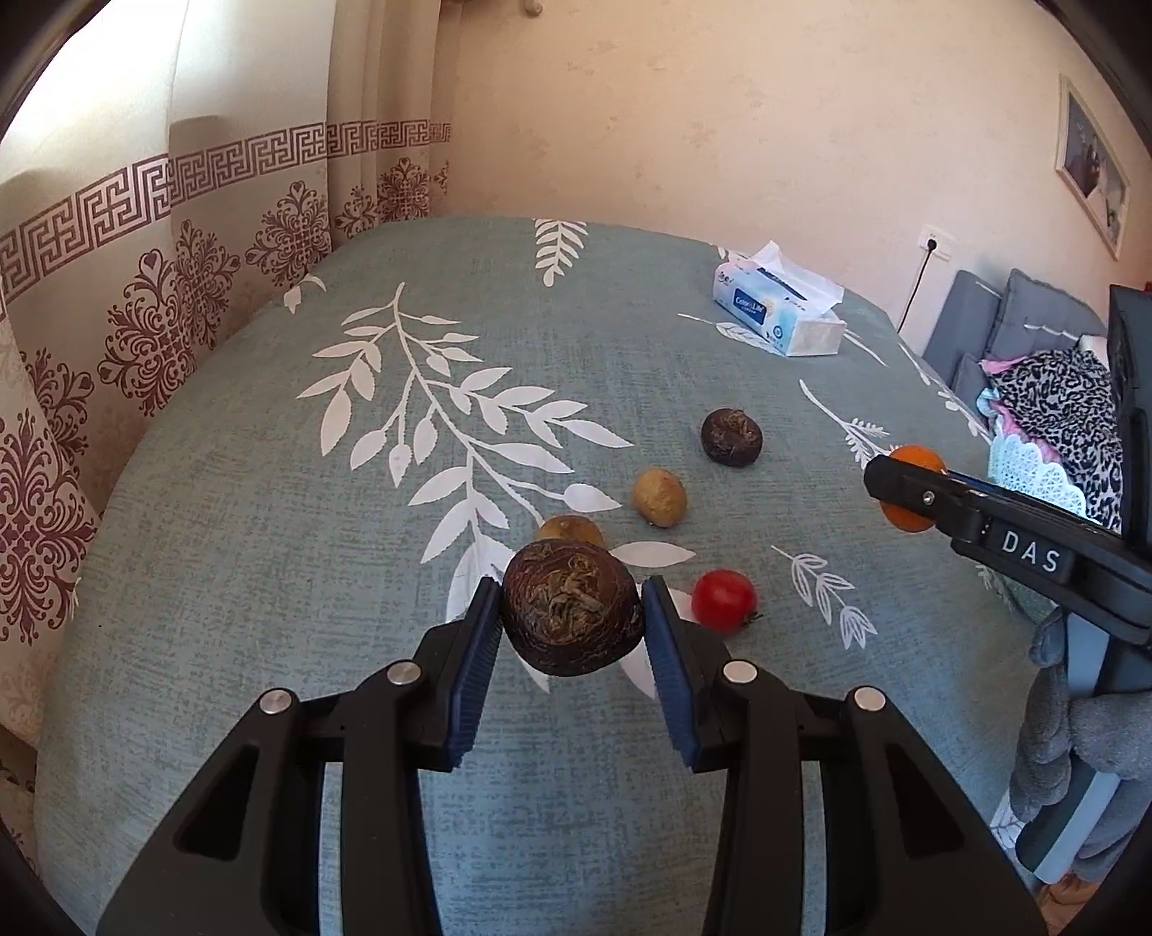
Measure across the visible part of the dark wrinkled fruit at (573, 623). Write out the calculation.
Real span ≈ 3.9 cm
Edge pixels: (555, 537), (585, 675)
Span in pixels = √((585 - 555)² + (675 - 537)²) = 141 px
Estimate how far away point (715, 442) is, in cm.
25.3
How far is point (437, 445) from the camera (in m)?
0.239
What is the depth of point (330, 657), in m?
0.145
